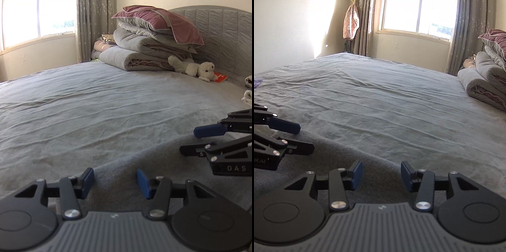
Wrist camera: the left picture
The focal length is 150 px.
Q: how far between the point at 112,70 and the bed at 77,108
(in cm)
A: 61.0 centimetres
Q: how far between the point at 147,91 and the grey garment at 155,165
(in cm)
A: 38.9 centimetres
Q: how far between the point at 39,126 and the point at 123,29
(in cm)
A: 117.8 centimetres
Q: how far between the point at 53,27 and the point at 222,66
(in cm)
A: 247.5 centimetres
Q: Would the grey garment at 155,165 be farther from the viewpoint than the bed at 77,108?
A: nope
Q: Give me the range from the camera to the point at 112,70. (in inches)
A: 35.5 inches
